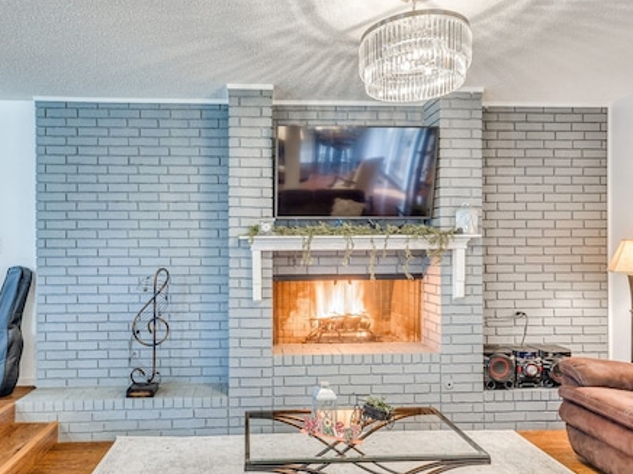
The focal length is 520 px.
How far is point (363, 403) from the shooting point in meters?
2.61

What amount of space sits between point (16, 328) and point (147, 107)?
187 centimetres

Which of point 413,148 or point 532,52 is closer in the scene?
point 532,52

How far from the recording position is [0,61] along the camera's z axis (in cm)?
325

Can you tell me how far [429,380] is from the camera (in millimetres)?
3713

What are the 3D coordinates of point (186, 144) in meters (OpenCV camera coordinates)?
(-1.00, -0.71, 4.09)

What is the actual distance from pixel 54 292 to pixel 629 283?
421cm

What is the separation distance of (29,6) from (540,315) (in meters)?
3.92

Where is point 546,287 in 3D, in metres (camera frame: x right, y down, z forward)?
(1.87, 0.41, 4.11)

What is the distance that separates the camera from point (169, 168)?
13.4ft

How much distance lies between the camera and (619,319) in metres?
3.98

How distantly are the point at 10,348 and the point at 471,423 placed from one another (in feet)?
10.9

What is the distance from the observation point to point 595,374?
2.99m

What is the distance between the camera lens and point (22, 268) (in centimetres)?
392

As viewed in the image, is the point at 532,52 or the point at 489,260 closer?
the point at 532,52

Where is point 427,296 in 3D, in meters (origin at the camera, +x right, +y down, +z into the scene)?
(0.88, 0.47, 4.04)

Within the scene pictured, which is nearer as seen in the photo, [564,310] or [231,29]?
[231,29]

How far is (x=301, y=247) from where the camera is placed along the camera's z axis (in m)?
3.68

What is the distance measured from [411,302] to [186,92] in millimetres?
2386

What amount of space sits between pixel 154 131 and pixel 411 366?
2631 mm

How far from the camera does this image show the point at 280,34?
9.16 ft
